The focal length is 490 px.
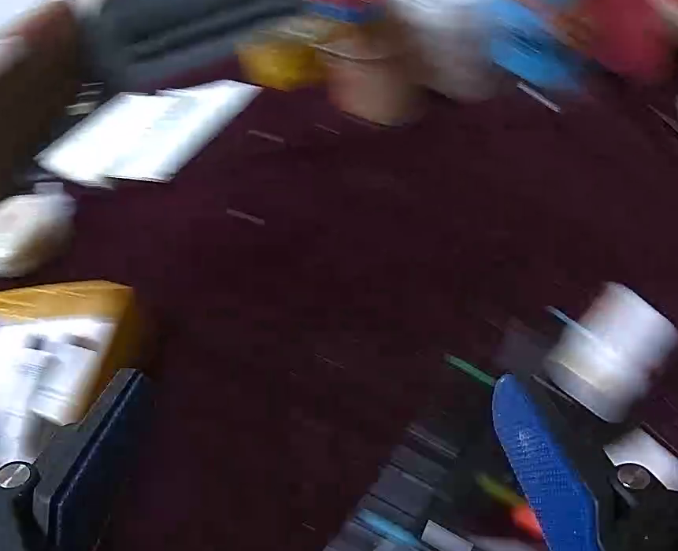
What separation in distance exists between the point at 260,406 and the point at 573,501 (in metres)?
0.229

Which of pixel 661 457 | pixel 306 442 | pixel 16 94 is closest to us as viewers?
pixel 661 457

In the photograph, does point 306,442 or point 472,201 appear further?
point 472,201

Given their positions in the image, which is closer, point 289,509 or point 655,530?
point 655,530

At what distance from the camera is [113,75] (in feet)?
4.851

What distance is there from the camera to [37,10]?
4.624 ft

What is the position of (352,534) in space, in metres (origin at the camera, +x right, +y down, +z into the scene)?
(0.008, 0.129, 0.216)

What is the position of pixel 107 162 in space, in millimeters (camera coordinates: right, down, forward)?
(-294, -141, 555)

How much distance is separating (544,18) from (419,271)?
0.785 ft

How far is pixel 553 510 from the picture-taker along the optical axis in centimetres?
8.0

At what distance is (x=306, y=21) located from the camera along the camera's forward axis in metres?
0.574

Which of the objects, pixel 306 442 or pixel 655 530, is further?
pixel 306 442

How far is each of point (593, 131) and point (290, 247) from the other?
0.268m

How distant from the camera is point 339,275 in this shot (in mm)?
332

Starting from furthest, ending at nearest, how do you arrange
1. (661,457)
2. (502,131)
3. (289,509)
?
(502,131) → (289,509) → (661,457)

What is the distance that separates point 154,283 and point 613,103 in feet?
1.411

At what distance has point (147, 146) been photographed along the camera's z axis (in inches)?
21.81

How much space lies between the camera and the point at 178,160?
50.4cm

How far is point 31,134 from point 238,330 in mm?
1499

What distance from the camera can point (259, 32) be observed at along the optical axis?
1356 millimetres

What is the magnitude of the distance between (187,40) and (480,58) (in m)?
1.297

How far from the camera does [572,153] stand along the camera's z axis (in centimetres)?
34.3

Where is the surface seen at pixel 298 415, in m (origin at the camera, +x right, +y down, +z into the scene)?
(-0.023, 0.080, 0.271)
